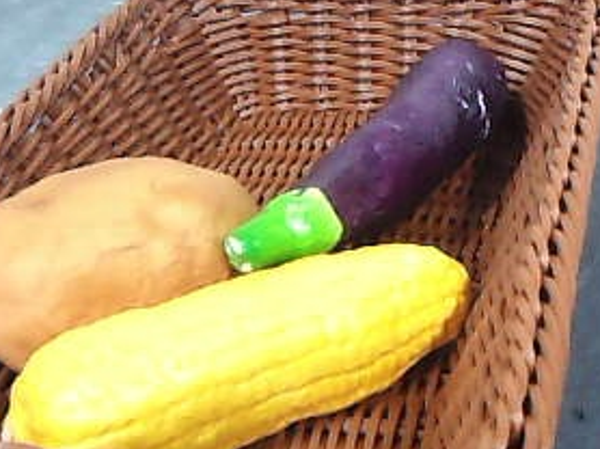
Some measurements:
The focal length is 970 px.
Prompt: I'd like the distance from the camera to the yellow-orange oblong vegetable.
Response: Roughly 23.6 centimetres

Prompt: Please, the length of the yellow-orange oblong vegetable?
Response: Roughly 12.9 centimetres

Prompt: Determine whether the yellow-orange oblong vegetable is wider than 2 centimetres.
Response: Yes

